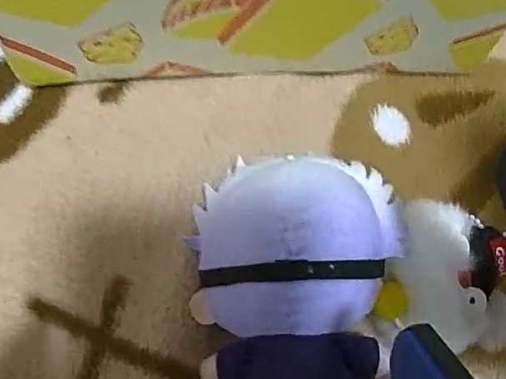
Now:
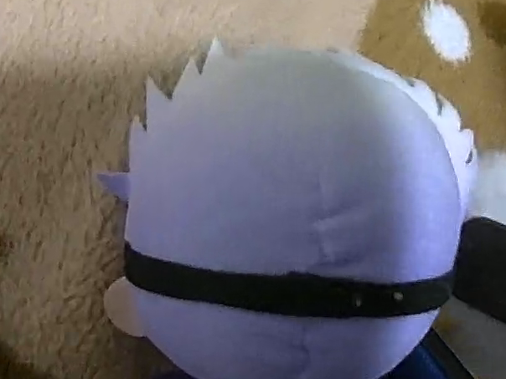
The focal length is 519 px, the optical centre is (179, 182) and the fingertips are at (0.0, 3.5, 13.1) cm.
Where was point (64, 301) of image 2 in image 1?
[166, 310]
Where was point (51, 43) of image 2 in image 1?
[142, 164]
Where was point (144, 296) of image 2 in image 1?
[208, 293]
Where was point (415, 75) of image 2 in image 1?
[355, 158]
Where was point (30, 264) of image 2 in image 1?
[143, 293]
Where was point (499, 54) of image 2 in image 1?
[434, 133]
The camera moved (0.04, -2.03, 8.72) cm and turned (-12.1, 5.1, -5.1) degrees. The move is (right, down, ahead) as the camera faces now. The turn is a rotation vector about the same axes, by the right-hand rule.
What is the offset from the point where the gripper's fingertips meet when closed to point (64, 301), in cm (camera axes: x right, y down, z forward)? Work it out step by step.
Match in image 1: (166, 310)
Lens distortion: small
Without the rotation = (166, 310) rotated by (12.1, -5.1, 5.1) degrees = (114, 195)
Disparity in y = 195 - 301 = -106 px
Pixels from centre = 195 - 182 = 13 px
Depth = (focal length * move down - pixels from centre * move ahead) / disparity = (519 * (-2.03) - 13 * 8.72) / (-106) = (-1053.57 - 113.36) / (-106) = -1166.93 / (-106) = 11.0 cm
Right of the camera = (x - centre x) * depth / focal length = (64 - 179) * 11.0 / 519 = -2.4 cm
Down from the camera = (y - centre y) * depth / focal length = (301 - 182) * 11.0 / 519 = 2.5 cm
Offset = (right, down, depth) - fingertips = (-2.4, 2.5, 11.0) - (0.0, 3.5, 13.1) = (-2.4, -1.0, -2.1) cm
Between the fingers? maybe
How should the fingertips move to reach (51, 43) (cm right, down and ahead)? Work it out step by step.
Match in image 1: (142, 164)
Lens distortion: too large to triangulate
Depth by eye ≈ 12.9 cm
Right of the camera ≈ -3.3 cm
Down from the camera ≈ -3.6 cm
Offset = (right, down, depth) - fingertips = (-3.3, -3.6, 12.9) - (0.0, 3.5, 13.1) = (-3.3, -7.1, -0.2) cm
Between the fingers? no
